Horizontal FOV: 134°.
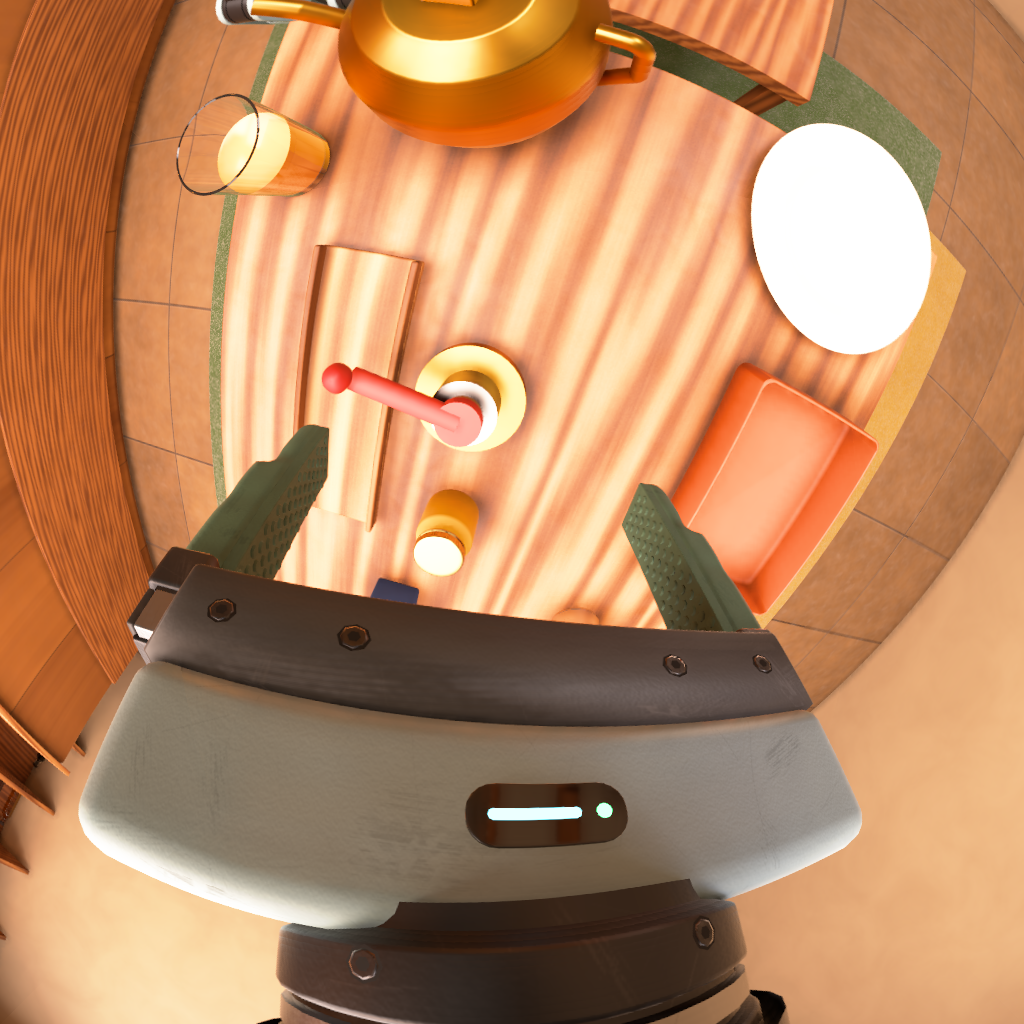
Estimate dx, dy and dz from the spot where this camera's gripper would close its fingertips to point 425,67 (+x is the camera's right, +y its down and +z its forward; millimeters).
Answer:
(-34, -213, -16)

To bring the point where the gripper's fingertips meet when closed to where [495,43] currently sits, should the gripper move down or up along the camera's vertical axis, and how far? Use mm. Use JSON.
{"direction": "up", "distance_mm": 217}

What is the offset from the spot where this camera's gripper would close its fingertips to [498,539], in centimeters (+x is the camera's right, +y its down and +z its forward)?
(-0.4, 4.0, 29.1)

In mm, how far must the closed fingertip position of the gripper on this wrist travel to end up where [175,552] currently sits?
103

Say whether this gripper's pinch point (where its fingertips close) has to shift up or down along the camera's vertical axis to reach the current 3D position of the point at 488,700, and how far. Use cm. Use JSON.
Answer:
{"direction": "down", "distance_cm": 3.7}

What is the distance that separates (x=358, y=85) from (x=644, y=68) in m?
0.162

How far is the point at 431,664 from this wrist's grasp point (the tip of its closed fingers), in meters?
0.101

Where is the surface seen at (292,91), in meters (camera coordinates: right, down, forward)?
(-0.184, -0.352, 0.211)

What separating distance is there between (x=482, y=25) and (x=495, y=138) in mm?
82

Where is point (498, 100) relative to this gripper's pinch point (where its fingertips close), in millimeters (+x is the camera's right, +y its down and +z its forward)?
(2, -206, 7)

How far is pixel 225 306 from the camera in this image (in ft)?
1.050

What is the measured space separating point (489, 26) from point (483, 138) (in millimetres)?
79

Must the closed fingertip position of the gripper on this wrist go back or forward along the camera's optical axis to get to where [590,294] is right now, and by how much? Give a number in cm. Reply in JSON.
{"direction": "forward", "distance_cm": 15.7}

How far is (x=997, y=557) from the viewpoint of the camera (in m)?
1.014

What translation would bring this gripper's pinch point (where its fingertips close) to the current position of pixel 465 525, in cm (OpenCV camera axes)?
(-3.1, 2.4, 22.6)

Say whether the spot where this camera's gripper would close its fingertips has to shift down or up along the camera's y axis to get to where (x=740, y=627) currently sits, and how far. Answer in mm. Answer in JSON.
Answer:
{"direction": "down", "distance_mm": 41}

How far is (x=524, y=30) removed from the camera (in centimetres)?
12.0

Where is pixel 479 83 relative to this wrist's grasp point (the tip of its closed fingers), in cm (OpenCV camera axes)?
(-0.7, -20.6, -0.6)

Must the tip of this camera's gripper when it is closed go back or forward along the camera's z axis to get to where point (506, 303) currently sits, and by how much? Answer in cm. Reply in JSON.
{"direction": "forward", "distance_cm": 16.6}

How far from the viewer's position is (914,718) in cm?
122.1
